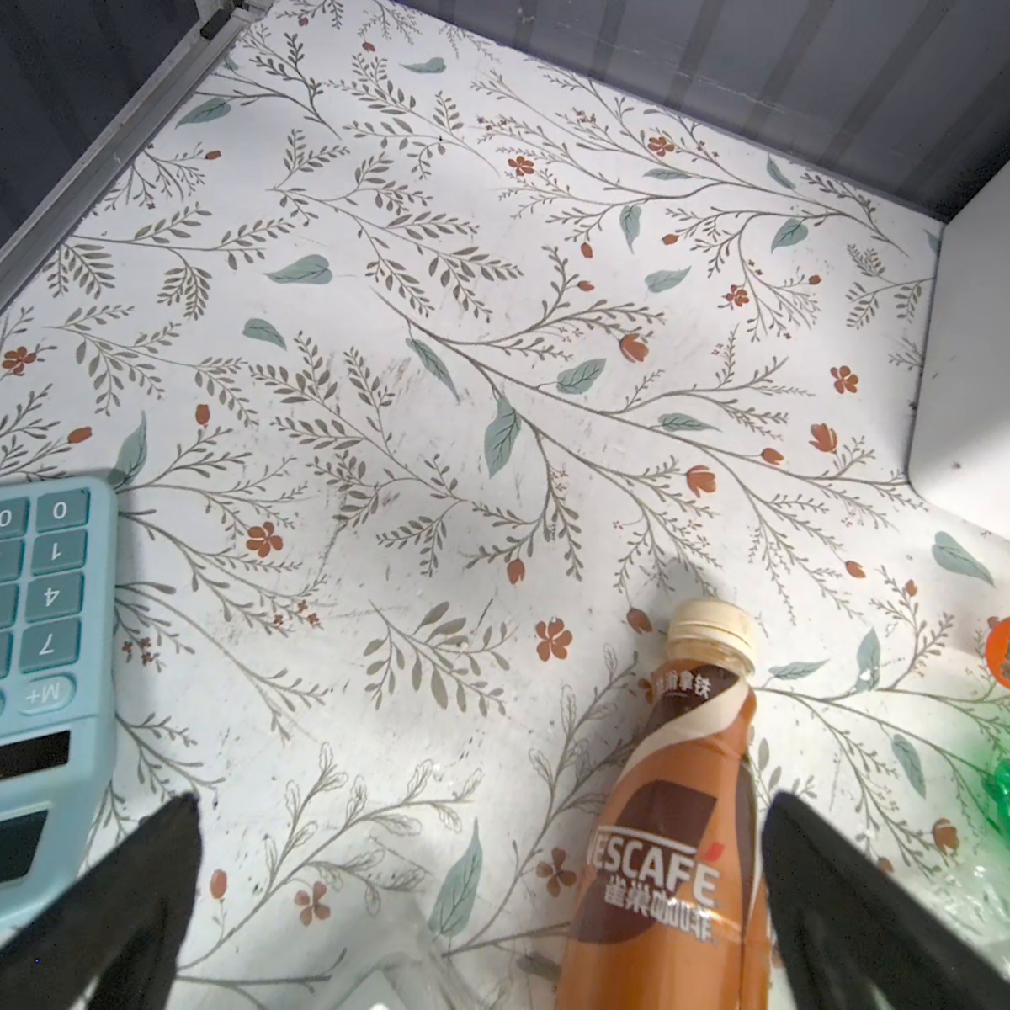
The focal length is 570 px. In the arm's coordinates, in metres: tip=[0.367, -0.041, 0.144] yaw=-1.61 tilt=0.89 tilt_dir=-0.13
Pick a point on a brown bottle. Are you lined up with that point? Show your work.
Brown bottle: pixel (666, 938)
Spot straight below the gripper: (434, 801)
Error right in the image ≈ 0.064 m
Error up in the image ≈ -0.032 m
Image right, in the arm's axes = (cos(yaw), sin(yaw)) = (cos(-1.61), sin(-1.61)) = (-0.039, -0.999)
Image up, in the arm's axes = (-sin(yaw), cos(yaw)) = (0.999, -0.039)
Move = error right × image right + error up × image up = 0.064 × (-0.039, -0.999) + (-0.032) × (0.999, -0.039) = (-0.034, -0.063) m
New position = tip + move = (0.367, -0.041) + (-0.034, -0.063) = (0.333, -0.104) m
Distance to move = √((-0.034)² + (-0.063)²) = 0.072 m
Lined up (within 0.02 m)? 0.072 ≥ 0.02, so no
